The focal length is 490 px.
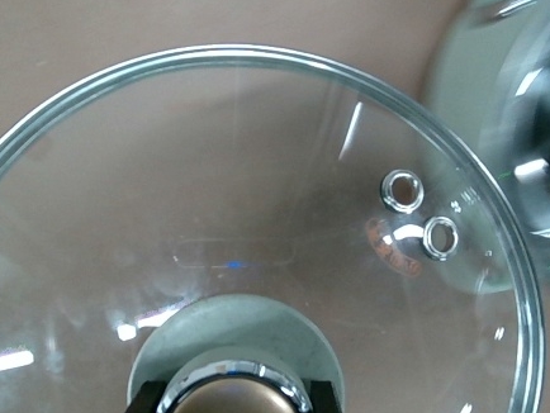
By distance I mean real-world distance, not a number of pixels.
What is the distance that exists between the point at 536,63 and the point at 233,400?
0.228 m

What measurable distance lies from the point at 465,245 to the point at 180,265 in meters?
0.125

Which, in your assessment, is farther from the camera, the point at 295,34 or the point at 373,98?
the point at 295,34

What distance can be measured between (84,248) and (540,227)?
26.5 cm

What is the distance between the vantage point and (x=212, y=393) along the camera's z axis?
0.433ft

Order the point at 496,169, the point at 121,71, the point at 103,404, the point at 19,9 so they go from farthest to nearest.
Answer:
the point at 19,9 > the point at 496,169 > the point at 103,404 > the point at 121,71

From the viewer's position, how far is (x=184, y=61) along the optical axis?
186mm

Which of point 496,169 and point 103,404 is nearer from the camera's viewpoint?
point 103,404

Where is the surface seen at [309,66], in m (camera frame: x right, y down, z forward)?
(0.013, -0.054, 0.190)

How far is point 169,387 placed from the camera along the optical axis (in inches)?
5.36

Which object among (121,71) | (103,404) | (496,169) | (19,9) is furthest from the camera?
(19,9)

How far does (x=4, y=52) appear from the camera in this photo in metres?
0.370

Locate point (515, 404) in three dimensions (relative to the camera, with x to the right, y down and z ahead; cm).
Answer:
(9.9, 8.1, 19.9)

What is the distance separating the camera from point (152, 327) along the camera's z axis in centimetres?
21.1

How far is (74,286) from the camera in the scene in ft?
0.677

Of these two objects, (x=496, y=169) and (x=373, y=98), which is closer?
(x=373, y=98)

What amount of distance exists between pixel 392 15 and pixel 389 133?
0.202 meters

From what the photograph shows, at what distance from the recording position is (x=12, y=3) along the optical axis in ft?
1.181

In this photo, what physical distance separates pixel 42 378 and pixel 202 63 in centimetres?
14.6

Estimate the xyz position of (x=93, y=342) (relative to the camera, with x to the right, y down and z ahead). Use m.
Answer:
(-0.078, 0.059, 0.208)

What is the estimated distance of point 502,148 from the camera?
0.883 feet

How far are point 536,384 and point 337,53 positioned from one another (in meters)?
0.265

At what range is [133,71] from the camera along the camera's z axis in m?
0.184
